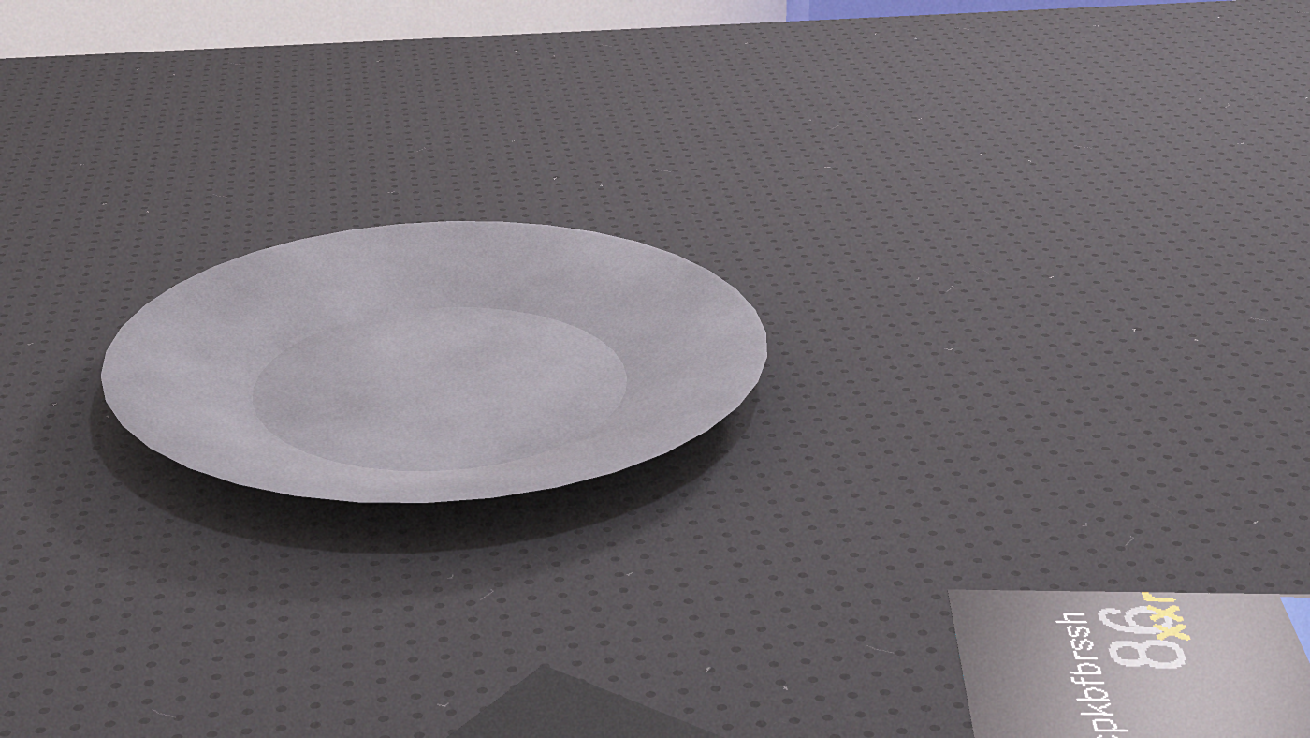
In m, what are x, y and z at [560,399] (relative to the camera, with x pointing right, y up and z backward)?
(-0.031, -0.010, -0.662)

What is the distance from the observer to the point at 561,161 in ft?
2.877

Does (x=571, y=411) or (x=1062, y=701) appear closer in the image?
(x=1062, y=701)

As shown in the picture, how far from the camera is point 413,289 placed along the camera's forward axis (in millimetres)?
734

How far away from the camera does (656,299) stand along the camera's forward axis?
2.339 feet

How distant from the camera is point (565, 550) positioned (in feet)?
1.918

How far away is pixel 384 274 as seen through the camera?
2.422ft

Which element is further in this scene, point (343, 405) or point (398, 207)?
point (398, 207)

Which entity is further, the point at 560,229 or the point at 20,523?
the point at 560,229

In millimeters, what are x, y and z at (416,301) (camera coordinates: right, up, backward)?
(-85, 24, -730)

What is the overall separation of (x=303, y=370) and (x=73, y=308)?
0.363 feet

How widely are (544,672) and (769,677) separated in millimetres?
78

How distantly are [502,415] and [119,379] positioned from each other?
0.121 metres

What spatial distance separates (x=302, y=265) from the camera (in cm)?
73.5

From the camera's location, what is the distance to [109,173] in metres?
0.866

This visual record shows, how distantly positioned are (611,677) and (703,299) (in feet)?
0.679

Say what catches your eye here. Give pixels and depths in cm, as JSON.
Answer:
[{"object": "plate", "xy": [434, 361], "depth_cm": 68.8}]

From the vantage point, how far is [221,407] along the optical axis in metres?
0.649
